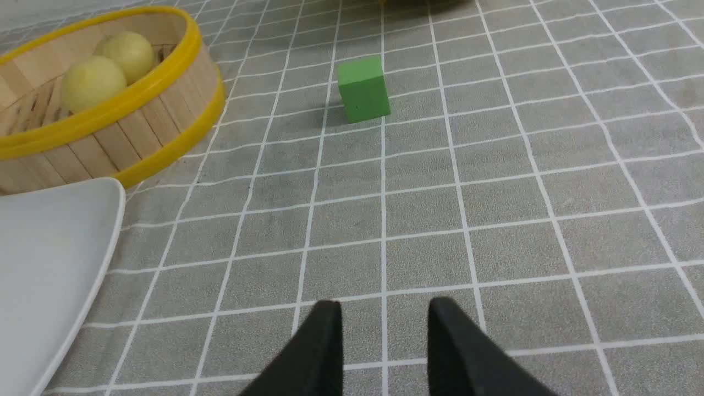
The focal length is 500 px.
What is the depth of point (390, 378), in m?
0.236
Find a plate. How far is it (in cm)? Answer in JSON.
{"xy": [50, 258], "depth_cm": 34.0}
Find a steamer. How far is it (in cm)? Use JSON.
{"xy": [165, 104], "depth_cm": 39.0}
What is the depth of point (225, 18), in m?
0.629
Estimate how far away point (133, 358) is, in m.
0.275
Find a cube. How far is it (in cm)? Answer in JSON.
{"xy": [363, 87], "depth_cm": 37.8}
